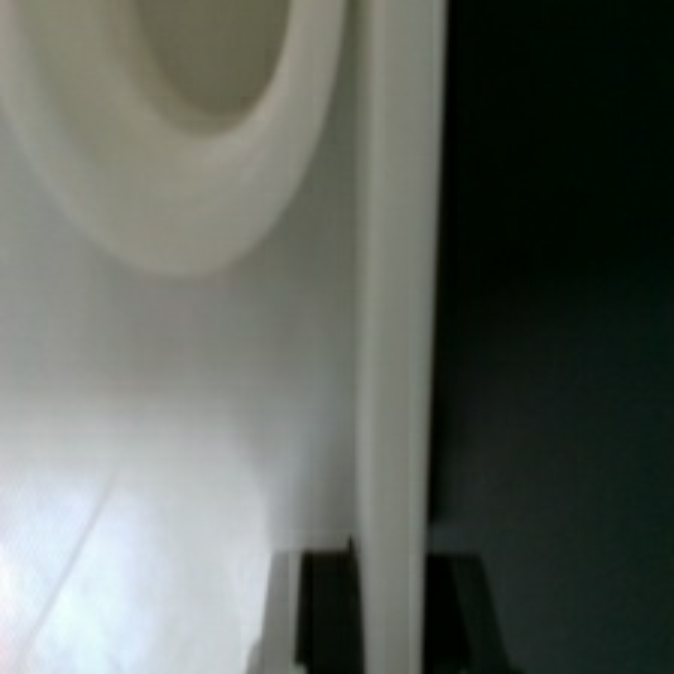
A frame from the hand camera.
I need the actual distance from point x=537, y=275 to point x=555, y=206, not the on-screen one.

0.9 cm.

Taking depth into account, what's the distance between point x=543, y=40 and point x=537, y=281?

2.8 cm.

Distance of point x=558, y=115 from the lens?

9.8 cm.

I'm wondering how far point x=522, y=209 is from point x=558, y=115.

1.2 cm.

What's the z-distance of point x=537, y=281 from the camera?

10.4 cm.

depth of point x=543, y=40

9.5 cm.

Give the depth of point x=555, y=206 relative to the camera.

10.1 cm.

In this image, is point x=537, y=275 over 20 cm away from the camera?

No.

